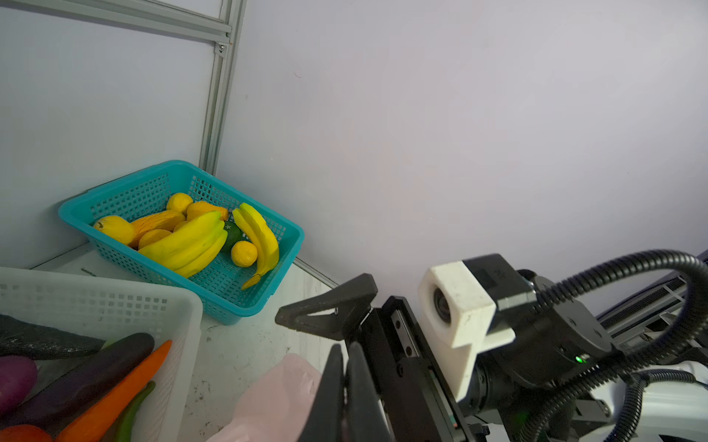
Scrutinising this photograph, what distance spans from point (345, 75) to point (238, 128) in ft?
0.98

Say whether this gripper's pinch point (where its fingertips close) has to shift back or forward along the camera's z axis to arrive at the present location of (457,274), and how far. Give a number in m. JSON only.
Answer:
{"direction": "forward", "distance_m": 0.031}

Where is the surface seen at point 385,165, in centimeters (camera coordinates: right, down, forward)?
(8.5, -10.9, 55.6)

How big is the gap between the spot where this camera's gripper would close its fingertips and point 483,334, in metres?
0.07

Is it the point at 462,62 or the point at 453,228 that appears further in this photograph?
the point at 453,228

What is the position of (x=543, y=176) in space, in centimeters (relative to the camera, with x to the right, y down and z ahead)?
(37.9, -7.4, 48.1)

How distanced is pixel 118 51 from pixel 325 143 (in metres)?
0.36

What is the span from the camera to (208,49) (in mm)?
512

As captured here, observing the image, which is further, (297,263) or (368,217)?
(297,263)

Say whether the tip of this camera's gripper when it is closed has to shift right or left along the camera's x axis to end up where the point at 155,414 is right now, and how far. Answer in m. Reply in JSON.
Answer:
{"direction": "left", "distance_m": 0.239}

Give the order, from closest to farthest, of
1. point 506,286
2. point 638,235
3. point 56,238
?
point 506,286, point 56,238, point 638,235

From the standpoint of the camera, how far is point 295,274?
0.64m

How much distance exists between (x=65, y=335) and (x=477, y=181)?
709mm

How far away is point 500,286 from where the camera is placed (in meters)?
0.12

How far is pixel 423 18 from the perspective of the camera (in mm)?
430

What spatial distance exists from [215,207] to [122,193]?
0.16 meters

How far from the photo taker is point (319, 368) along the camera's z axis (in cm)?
49.7

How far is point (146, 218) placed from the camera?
0.50 m

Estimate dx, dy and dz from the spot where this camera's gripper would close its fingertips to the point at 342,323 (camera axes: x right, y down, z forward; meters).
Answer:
(-0.004, 0.034, 0.119)

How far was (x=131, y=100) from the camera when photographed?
0.43 metres

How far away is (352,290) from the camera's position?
0.20 meters

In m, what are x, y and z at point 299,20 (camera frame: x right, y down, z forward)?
(-0.093, -0.358, 0.482)

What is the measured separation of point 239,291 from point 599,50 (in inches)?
29.60

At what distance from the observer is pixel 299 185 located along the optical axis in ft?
2.09

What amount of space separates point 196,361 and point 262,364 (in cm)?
10.8

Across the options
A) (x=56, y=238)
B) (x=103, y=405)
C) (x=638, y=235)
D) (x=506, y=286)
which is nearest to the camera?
(x=506, y=286)
